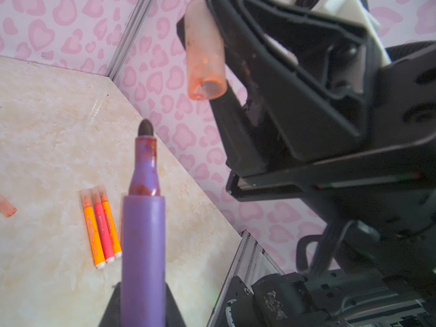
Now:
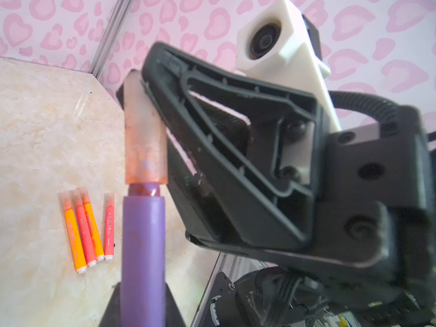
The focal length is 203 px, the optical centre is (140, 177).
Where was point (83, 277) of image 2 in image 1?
[102, 272]
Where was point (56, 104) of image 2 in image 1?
[75, 106]
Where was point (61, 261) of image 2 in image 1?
[81, 255]
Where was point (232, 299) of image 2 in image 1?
[248, 303]
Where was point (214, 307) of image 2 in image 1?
[230, 311]
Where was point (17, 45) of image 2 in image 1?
[40, 49]
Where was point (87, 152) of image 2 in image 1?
[104, 152]
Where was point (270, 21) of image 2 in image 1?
moved
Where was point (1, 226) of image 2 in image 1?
[26, 219]
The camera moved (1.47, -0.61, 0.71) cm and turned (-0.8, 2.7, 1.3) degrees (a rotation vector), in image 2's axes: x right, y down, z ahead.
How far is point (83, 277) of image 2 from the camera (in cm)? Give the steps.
Match in image 1: (102, 272)
Lens distortion: small, but non-square pixels can throw off triangulation
Estimated depth ≈ 30.6 cm
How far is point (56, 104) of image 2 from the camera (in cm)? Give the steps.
Match in image 1: (75, 106)
Lens distortion: small, but non-square pixels can throw off triangulation
Estimated depth ≈ 52.2 cm
